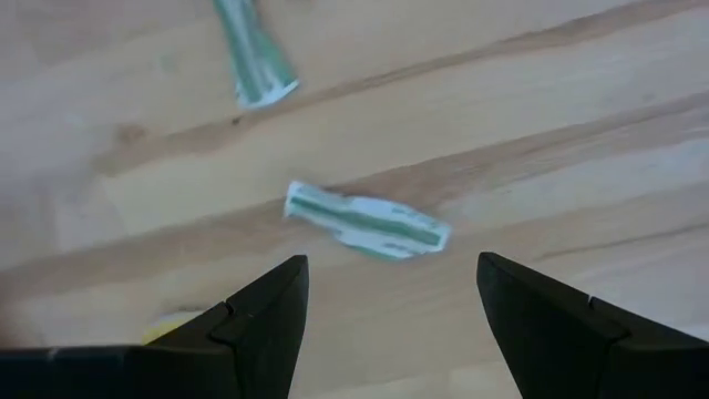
how far in front of the tool tip is the green-and-white bandage packet at column 378, row 226, along the approach
Use cm.
Answer:
Approx. 8.2 cm.
Is the green-and-white bandage packet at column 378, row 226 within 1.1 cm of the gripper's line of approach? (yes/no)
Answer:
No.
